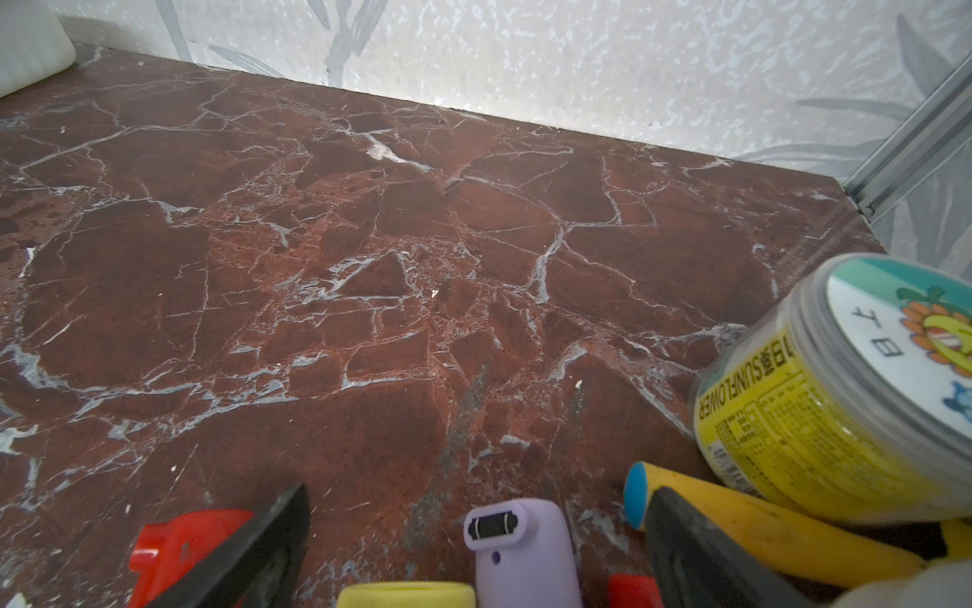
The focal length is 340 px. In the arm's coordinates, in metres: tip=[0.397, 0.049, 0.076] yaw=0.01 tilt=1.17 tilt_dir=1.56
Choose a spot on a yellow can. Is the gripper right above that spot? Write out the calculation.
Yellow can: pixel (832, 402)
Going straight down, the gripper lands at: (469, 529)
Gap right in the picture ≈ 0.122 m
Gap up in the picture ≈ 0.031 m
Picture right, in the arm's axes = (cos(yaw), sin(yaw)) = (cos(0.01), sin(0.01)) = (1.000, 0.010)
Picture up, in the arm's axes = (-sin(yaw), cos(yaw)) = (-0.010, 1.000)
Move = gap right · picture right + gap up · picture up = 0.122 · (1.000, 0.010) + 0.031 · (-0.010, 1.000) = (0.122, 0.032) m
Goal = tip + move = (0.397, 0.049) + (0.122, 0.032) = (0.519, 0.081) m
Distance to move = √(0.122² + 0.032²) = 0.126 m
Lined up (within 0.02 m)? 0.126 ≥ 0.02, so no
